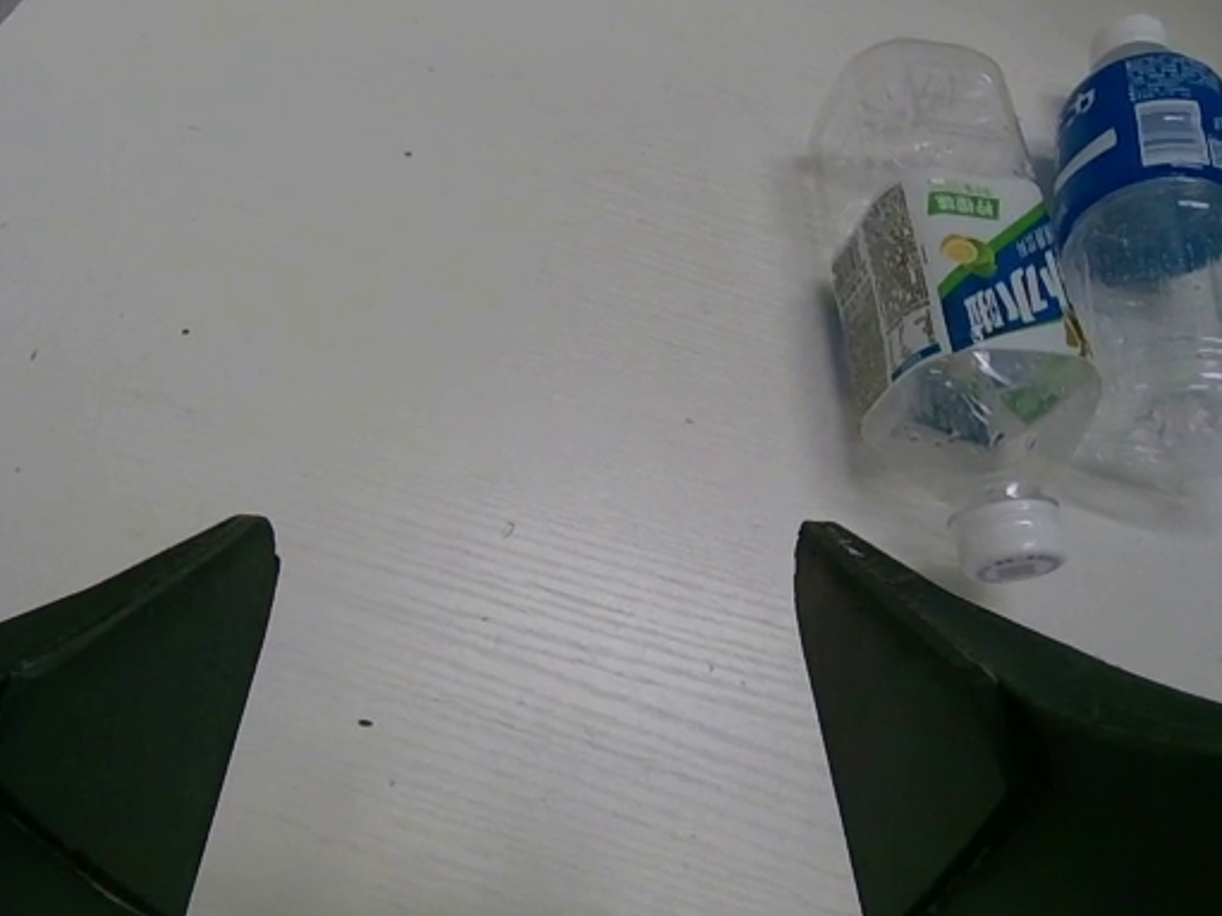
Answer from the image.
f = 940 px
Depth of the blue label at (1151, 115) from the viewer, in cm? 34.6
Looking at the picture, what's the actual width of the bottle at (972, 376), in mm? 69
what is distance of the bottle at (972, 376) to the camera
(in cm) 28.2
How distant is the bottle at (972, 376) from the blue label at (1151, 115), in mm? 153
